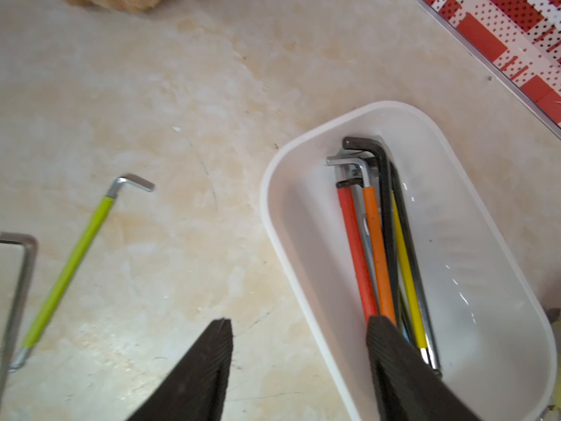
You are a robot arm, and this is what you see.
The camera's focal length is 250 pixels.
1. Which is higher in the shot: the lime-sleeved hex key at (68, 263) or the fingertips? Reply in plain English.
In the shot, the lime-sleeved hex key at (68, 263) appears higher than the fingertips.
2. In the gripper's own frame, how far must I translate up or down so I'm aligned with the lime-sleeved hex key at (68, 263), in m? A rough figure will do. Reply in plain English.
For the arm to point straight at the lime-sleeved hex key at (68, 263), its up/down shift in the gripper's own frame is 0.06 m down.
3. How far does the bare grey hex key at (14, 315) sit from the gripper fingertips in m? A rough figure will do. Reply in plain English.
Around 0.25 m to the bare grey hex key at (14, 315).
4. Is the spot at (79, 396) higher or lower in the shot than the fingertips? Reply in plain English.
The spot at (79, 396) is lower in the shot.
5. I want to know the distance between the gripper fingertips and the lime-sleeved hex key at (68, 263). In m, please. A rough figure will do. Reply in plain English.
The lime-sleeved hex key at (68, 263) is 0.23 m away.
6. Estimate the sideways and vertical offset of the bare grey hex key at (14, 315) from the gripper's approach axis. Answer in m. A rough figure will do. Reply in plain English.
The alignment correction needed for the bare grey hex key at (14, 315) in the gripper's frame is 0.23 m left and 0.08 m down.
